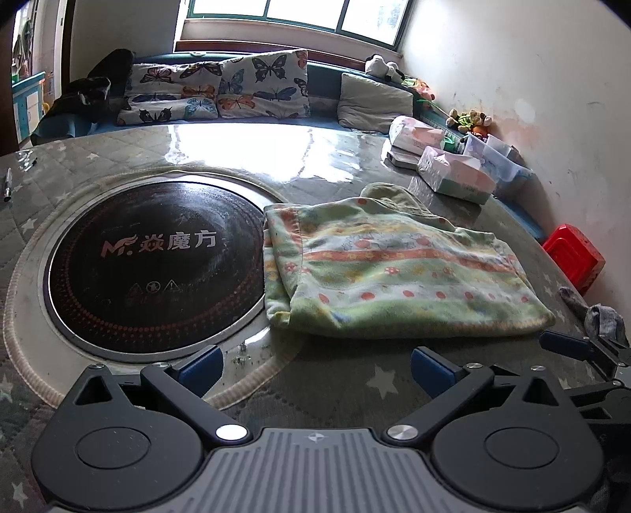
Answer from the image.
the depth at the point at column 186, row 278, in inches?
~8.8 in.
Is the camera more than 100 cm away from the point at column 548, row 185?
Yes.
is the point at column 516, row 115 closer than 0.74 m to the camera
No.
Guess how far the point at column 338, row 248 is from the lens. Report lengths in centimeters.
~25.4 cm.
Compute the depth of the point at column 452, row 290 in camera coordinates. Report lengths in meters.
~0.248 m.
